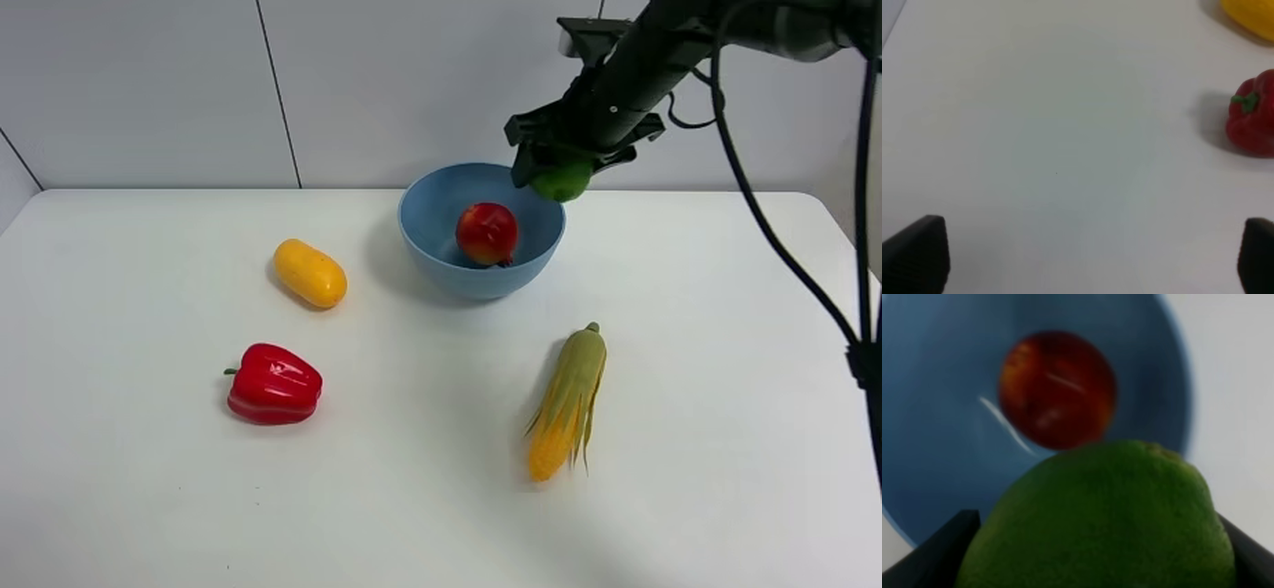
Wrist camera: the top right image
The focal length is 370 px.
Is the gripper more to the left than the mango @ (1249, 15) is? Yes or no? Yes.
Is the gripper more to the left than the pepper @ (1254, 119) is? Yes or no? Yes.
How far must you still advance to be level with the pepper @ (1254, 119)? 23.0 centimetres.
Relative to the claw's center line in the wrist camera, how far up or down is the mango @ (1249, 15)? Up by 4.8 centimetres.
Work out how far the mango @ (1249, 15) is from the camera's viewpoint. 43.3 centimetres.
